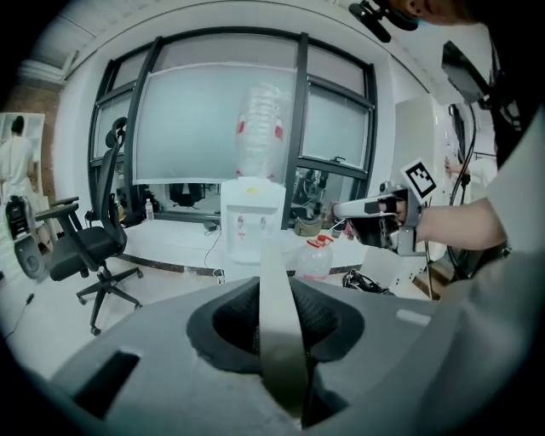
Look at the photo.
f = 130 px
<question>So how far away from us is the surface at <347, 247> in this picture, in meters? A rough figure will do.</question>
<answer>1.15 meters, roughly.</answer>
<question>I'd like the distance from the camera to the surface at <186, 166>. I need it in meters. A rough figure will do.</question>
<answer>Approximately 1.03 meters.</answer>
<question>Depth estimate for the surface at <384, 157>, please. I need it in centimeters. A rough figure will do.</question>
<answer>Looks like 101 centimeters.</answer>
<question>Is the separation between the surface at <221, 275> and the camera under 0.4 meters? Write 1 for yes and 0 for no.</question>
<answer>0</answer>
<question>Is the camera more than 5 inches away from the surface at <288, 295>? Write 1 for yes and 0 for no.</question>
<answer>0</answer>
